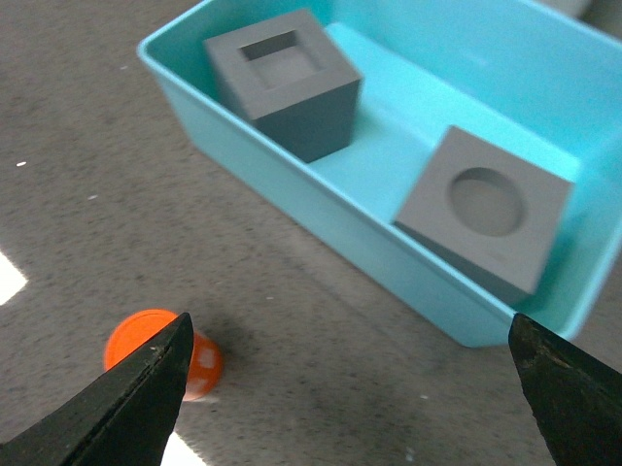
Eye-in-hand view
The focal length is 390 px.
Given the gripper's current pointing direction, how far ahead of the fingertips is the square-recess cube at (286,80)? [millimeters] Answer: 243 millimeters
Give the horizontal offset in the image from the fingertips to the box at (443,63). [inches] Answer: 4.8 inches to the right
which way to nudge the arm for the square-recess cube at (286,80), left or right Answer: Left
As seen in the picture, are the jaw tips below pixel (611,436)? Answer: No
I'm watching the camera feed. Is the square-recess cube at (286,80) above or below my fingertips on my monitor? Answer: Above
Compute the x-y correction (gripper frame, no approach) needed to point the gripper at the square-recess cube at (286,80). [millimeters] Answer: 29 millimeters to the left; 26 millimeters up
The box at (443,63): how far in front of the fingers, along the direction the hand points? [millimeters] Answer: 339 millimeters
